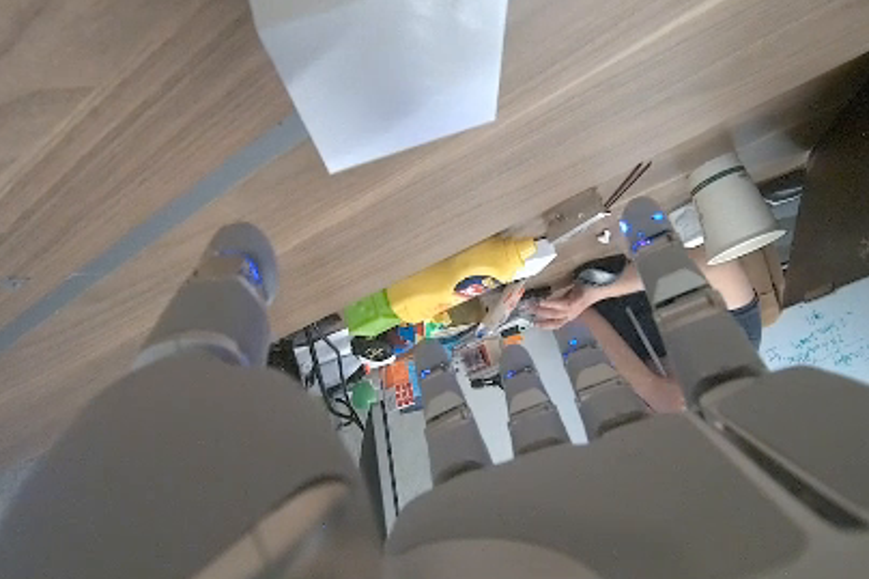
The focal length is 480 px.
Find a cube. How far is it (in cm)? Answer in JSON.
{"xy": [377, 33], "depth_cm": 12.4}
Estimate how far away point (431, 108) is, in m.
0.162
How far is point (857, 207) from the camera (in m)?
0.483
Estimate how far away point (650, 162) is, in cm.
53.8
